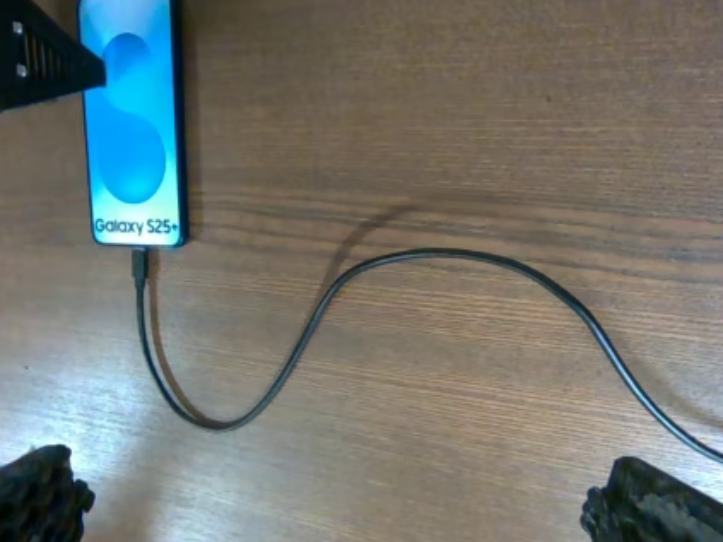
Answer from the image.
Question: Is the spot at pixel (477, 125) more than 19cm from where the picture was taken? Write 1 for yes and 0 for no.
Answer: 1

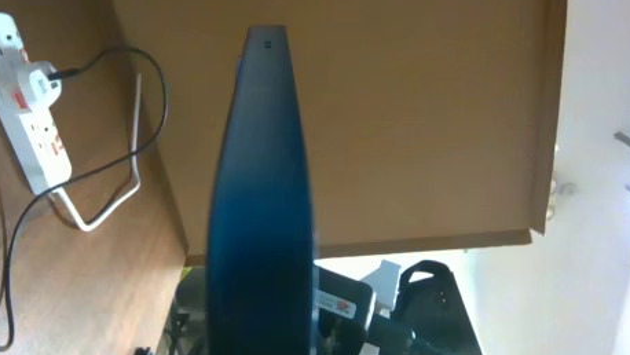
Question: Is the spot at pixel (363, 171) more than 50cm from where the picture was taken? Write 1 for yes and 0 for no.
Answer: 1

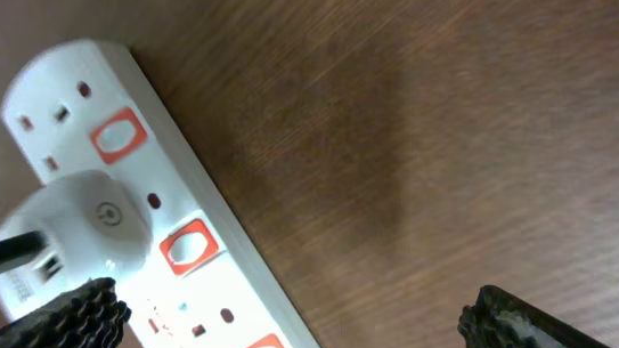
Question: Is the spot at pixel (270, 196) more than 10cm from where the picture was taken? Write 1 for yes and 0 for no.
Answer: 1

